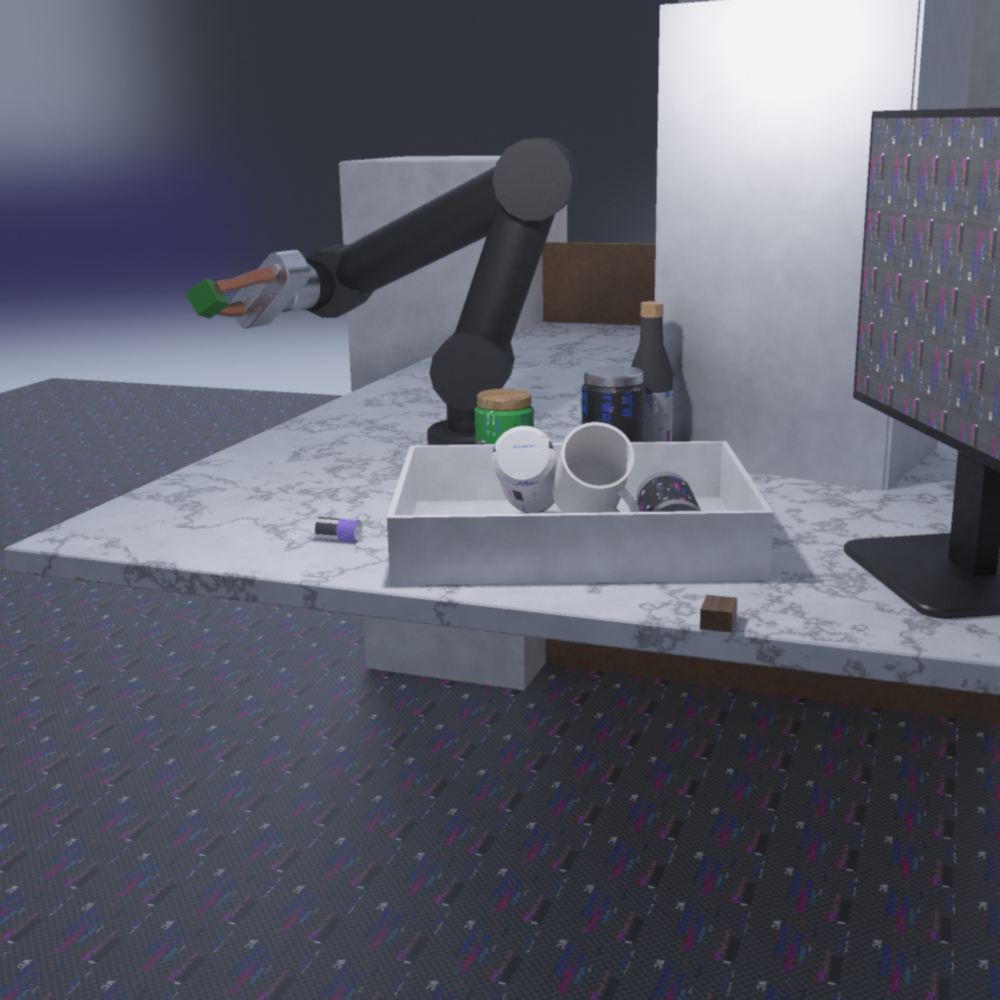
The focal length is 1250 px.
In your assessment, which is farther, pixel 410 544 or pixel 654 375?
pixel 654 375

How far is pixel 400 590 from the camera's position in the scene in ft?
4.263

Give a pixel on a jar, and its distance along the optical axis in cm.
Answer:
[526,468], 136.3 cm

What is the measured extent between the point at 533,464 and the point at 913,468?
636mm

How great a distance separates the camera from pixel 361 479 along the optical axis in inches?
67.30

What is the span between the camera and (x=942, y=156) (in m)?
1.275

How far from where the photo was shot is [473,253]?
2.855m

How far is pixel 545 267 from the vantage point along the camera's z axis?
117.57 inches

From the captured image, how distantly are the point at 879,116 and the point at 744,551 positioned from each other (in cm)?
53.1

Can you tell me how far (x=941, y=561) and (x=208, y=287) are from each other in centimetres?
109.1

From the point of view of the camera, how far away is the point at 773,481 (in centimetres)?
166.4

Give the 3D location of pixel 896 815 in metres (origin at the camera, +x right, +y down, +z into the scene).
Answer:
(0.810, 0.645, 2.547)

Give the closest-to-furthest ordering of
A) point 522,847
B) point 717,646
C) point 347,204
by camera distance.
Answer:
point 717,646
point 522,847
point 347,204

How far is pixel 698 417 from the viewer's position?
5.678 feet

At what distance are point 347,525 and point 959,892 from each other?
1.497 metres

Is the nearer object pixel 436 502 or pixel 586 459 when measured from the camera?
pixel 586 459

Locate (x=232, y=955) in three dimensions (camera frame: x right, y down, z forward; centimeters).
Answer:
(-46.2, 78.7, 215.4)

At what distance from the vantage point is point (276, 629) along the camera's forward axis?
3548 mm

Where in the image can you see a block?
[718,613]
